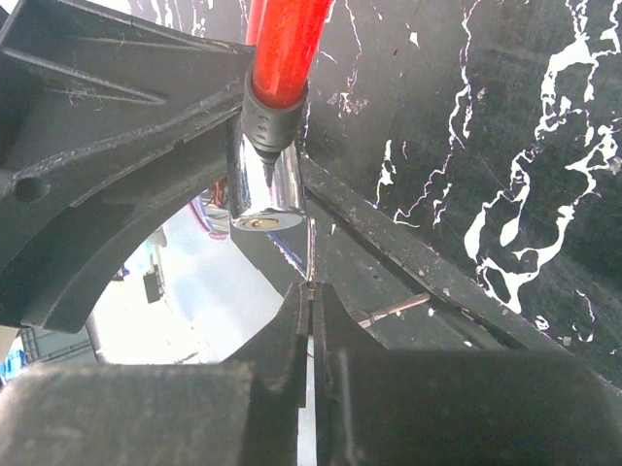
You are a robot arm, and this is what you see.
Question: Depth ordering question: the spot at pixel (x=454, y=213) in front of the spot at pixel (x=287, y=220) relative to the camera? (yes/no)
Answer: No

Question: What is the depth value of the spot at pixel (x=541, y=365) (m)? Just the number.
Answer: 0.034

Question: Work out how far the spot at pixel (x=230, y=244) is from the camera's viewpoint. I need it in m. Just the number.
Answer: 0.489

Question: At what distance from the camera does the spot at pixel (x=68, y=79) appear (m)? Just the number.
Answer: 0.129

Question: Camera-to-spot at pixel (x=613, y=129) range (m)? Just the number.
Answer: 0.138

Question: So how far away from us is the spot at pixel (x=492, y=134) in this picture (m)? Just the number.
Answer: 0.176

